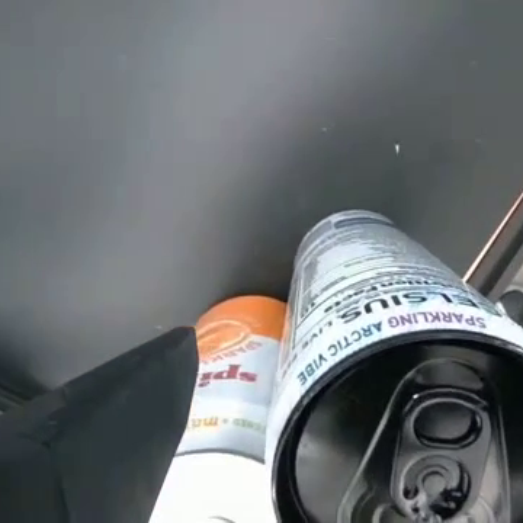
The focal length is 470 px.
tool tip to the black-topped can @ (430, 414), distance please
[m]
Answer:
0.036 metres
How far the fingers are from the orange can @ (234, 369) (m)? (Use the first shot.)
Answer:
0.051 metres
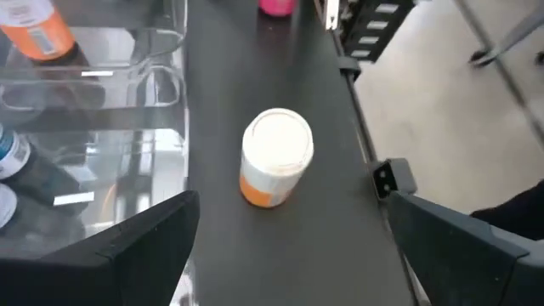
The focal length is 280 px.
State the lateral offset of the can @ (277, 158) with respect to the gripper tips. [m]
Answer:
0.008 metres left
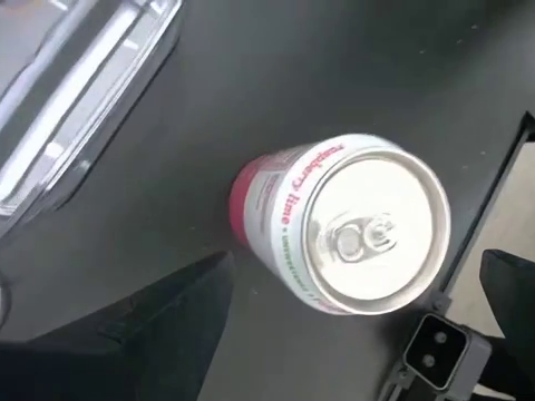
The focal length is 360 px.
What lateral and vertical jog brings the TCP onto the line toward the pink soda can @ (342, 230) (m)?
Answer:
0.004 metres left / 0.010 metres up
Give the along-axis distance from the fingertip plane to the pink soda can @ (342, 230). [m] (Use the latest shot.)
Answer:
0.006 metres
